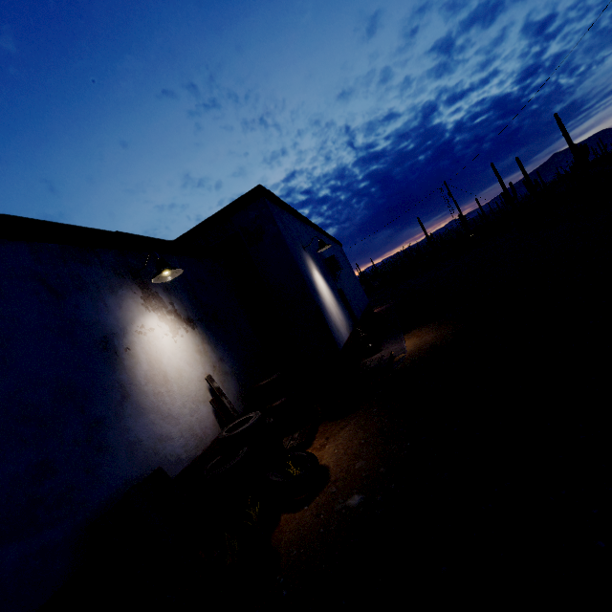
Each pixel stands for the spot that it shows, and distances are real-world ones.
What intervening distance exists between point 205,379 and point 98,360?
1668 mm

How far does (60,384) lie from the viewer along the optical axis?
3.05 m

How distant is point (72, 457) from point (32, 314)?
58.4 inches

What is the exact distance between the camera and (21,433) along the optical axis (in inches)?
103

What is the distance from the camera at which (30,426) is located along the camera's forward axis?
269 centimetres

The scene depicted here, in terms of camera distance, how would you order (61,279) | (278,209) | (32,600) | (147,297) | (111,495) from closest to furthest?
(32,600)
(111,495)
(61,279)
(147,297)
(278,209)

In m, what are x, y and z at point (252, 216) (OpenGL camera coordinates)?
(-1.26, 2.12, -7.25)

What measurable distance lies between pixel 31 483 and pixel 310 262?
23.1 ft

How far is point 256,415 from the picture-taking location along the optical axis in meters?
4.18

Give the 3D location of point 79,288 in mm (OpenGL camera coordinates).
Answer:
(-2746, 215, -3715)

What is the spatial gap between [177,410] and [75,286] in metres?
2.02

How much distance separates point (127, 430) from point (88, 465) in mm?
522

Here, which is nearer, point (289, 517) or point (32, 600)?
point (32, 600)

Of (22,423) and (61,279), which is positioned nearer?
(22,423)

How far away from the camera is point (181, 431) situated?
13.4 ft

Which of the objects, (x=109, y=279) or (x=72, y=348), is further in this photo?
(x=109, y=279)

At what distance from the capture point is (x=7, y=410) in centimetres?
260

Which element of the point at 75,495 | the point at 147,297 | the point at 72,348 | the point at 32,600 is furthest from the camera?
the point at 147,297

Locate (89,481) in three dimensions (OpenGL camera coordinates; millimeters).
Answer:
(-2053, -1663, -2900)

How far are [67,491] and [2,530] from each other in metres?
0.47

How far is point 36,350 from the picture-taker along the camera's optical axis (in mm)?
3000

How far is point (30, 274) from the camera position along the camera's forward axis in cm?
327

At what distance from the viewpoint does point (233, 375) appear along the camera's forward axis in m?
5.74
